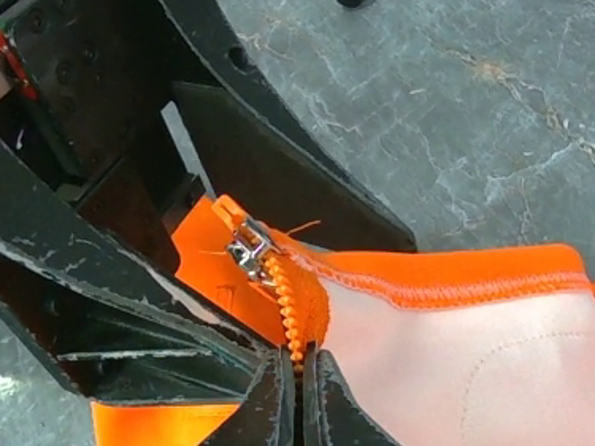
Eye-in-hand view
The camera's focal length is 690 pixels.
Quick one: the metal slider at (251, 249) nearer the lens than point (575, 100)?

yes

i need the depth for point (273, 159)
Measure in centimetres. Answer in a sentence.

Point (273, 159) sits 21.3 cm from the camera.

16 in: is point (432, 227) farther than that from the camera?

no

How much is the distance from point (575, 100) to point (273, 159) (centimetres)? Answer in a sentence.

As the crow flies, point (575, 100) to point (273, 159) is 17.6 cm.

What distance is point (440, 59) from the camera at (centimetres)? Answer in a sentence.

From the lens, point (440, 59) is about 36.3 cm away.

